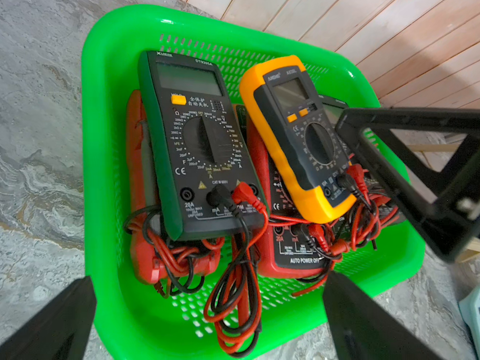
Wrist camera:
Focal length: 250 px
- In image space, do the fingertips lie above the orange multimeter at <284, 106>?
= no
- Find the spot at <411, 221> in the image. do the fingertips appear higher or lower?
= lower
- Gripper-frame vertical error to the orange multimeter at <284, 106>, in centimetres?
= 2.1 up
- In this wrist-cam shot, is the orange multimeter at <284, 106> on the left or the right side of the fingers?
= right
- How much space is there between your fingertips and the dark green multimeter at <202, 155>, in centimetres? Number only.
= 10.3
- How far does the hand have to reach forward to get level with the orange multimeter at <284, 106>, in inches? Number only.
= 5.5
